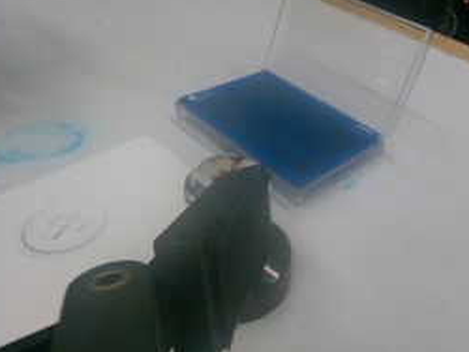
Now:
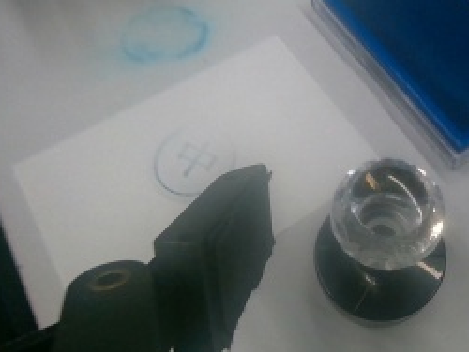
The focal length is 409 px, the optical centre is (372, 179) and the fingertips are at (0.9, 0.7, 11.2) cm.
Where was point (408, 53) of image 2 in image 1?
[255, 133]
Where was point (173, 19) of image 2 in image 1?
[49, 130]
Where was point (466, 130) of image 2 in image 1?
[303, 174]
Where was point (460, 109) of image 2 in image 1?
[298, 162]
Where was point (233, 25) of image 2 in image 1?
[107, 131]
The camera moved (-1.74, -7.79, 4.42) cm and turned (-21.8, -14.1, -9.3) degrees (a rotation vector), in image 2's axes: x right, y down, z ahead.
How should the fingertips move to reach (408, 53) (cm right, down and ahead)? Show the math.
Same point in image 1: (255, 133)
Lens distortion: small
Without the rotation = (255, 133) rotated by (21.8, 14.1, 9.3) degrees = (374, -48)
Disparity in y = -48 - 53 = -101 px
Pixels from centre = -48 - 179 = -227 px
Depth = (focal length · move down - pixels from centre · move ahead) / disparity = (409 · (-7.79) - (-227) · 4.42) / (-101) = (-3186.11 - (-1003.34)) / (-101) = -2182.77 / (-101) = 21.6 cm
Right of the camera = (x - centre x) · depth / focal length = (408 - 372) · 21.6 / 409 = 1.9 cm
Down from the camera = (y - centre y) · depth / focal length = (53 - 179) · 21.6 / 409 = -6.7 cm
From the fingertips = (right, down, depth) - fingertips = (1.9, -6.7, 21.6) - (0.9, 0.7, 11.2) = (1.0, -7.4, 10.4) cm
If I closed now, would that point be between the fingertips? no
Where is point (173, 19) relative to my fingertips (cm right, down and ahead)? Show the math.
Same point in image 1: (49, 130)
Lens distortion: small
Without the rotation = (49, 130) rotated by (21.8, 14.1, 9.3) degrees = (180, -69)
Disparity in y = -69 - 19 = -88 px
Pixels from centre = -69 - 179 = -248 px
Depth = (focal length · move down - pixels from centre · move ahead) / disparity = (409 · (-7.79) - (-248) · 4.42) / (-88) = (-3186.11 - (-1096.16)) / (-88) = -2089.95 / (-88) = 23.7 cm
Right of the camera = (x - centre x) · depth / focal length = (173 - 372) · 23.7 / 409 = -11.5 cm
Down from the camera = (y - centre y) · depth / focal length = (19 - 179) · 23.7 / 409 = -9.3 cm
From the fingertips = (right, down, depth) - fingertips = (-11.5, -9.3, 23.7) - (0.9, 0.7, 11.2) = (-12.4, -10.0, 12.5) cm
If I closed now, would that point be between the fingertips? no
